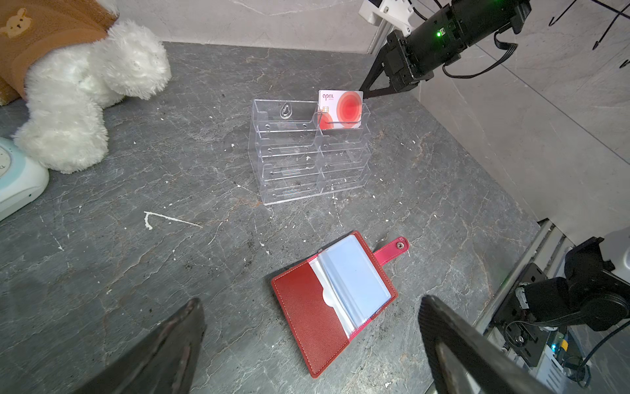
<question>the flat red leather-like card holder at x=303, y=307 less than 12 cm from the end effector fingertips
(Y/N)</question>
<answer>N</answer>
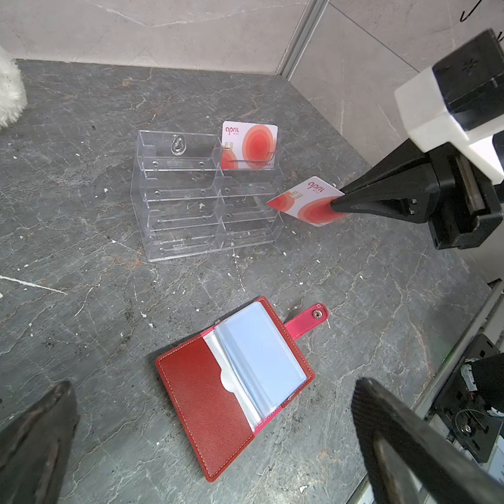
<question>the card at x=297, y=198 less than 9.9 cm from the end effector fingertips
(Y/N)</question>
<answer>N</answer>
